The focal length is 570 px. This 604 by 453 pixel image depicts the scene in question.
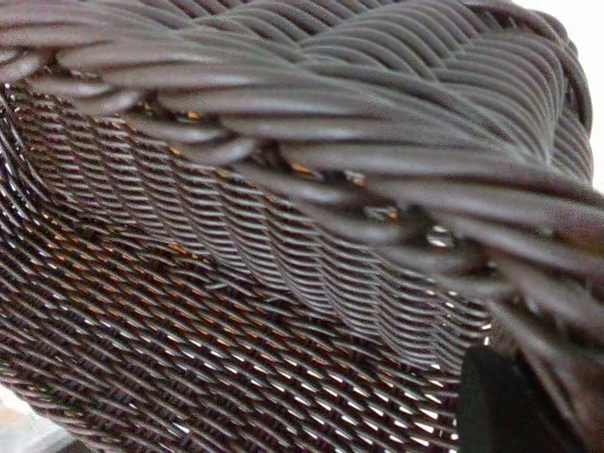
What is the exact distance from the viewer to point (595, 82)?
0.989 feet

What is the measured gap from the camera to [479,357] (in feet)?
0.382

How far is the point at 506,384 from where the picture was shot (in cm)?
10.5

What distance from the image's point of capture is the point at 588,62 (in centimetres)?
30.1

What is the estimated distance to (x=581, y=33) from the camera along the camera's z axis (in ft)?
0.983

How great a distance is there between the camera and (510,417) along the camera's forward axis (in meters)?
0.095

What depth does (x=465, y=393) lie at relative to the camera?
0.396 feet

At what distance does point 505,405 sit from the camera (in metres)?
0.098

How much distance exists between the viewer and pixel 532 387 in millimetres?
105
